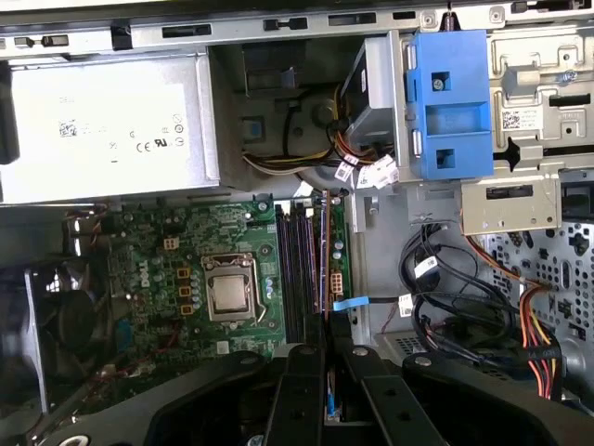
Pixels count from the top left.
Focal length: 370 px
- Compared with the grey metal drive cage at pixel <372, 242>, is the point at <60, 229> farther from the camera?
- Nope.
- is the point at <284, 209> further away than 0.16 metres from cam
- Yep.
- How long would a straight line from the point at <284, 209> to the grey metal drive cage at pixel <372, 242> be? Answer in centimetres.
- Around 10.2 centimetres.
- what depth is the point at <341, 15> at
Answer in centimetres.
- Around 20.3 centimetres.
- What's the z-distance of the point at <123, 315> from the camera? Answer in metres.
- Around 0.364 metres.
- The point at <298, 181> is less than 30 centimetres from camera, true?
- Nope.
